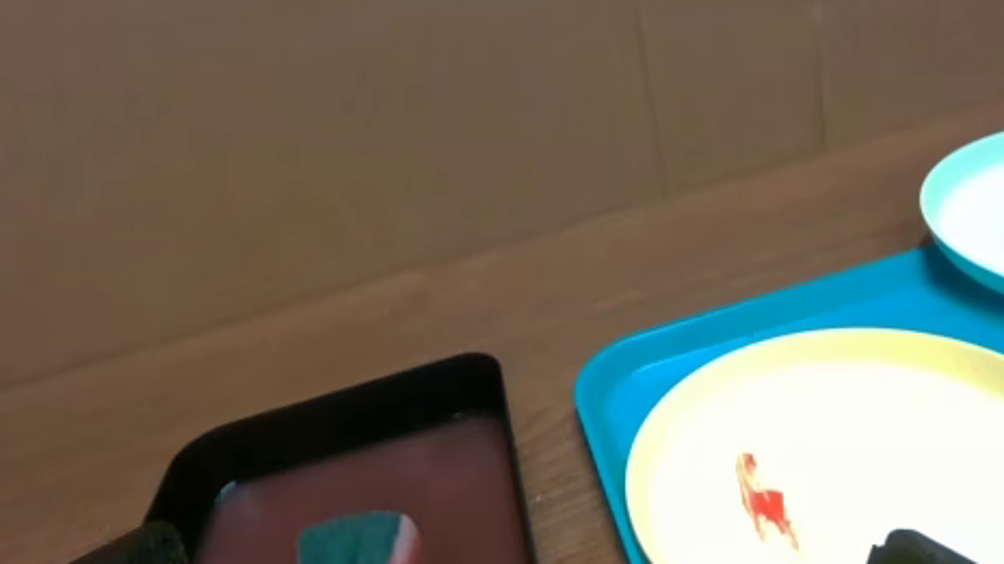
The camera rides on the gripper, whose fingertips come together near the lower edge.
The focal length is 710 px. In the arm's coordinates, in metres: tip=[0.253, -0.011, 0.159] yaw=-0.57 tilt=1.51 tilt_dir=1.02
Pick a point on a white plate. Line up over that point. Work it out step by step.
White plate: pixel (905, 431)
Going straight down, the gripper lands: below the image
Offset right in the image ≈ 0.133 m
Offset up in the image ≈ 0.182 m
Image right, in the arm's axes = (cos(yaw), sin(yaw)) = (cos(-0.57), sin(-0.57)) = (0.842, -0.540)
Image up, in the arm's axes = (-sin(yaw), cos(yaw)) = (0.540, 0.842)
Move = offset right × image right + offset up × image up = 0.133 × (0.842, -0.540) + 0.182 × (0.540, 0.842) = (0.210, 0.081) m
New position = tip + move = (0.253, -0.011) + (0.210, 0.081) = (0.463, 0.070) m
Distance to move = √(0.210² + 0.081²) = 0.225 m
Already lined up (within 0.02 m)? 0.225 ≥ 0.02, so no
